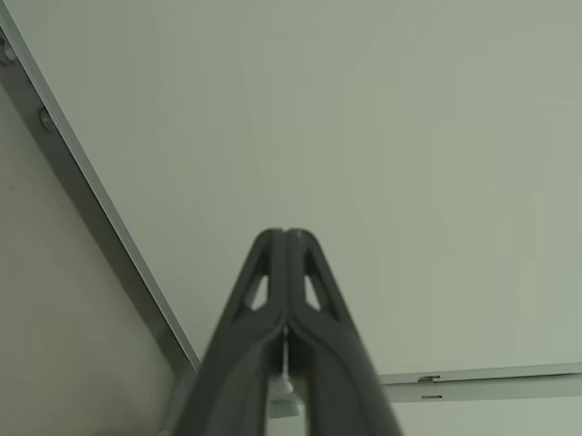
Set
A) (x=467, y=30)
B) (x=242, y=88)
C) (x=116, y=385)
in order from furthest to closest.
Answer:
(x=116, y=385), (x=242, y=88), (x=467, y=30)

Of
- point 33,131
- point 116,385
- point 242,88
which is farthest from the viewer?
point 116,385

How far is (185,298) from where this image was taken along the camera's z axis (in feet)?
2.662

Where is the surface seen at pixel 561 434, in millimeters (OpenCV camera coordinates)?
(480, 383, 894)

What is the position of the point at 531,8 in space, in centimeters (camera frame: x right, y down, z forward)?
(24.2, -21.1, 50.8)

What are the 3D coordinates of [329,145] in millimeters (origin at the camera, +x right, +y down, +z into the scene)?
(50, -90, 628)

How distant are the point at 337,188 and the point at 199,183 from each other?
18.6 cm

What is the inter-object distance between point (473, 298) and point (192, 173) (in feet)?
1.445

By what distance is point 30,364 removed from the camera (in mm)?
629

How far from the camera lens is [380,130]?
0.607 m

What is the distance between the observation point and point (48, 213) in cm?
70.2

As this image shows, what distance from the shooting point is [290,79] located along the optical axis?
0.584 metres

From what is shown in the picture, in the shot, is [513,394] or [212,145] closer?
[212,145]

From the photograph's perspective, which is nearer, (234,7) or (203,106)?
(234,7)

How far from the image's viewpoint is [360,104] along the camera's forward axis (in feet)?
1.940

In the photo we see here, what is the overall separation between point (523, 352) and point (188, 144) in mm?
600

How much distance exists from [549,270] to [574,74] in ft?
0.915

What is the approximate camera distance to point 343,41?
55.2 cm

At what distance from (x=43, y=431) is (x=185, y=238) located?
1.036 ft

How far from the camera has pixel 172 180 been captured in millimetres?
684

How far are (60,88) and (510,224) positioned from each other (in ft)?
1.979

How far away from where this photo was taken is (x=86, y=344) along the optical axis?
73.8 centimetres

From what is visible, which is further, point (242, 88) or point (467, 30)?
point (242, 88)
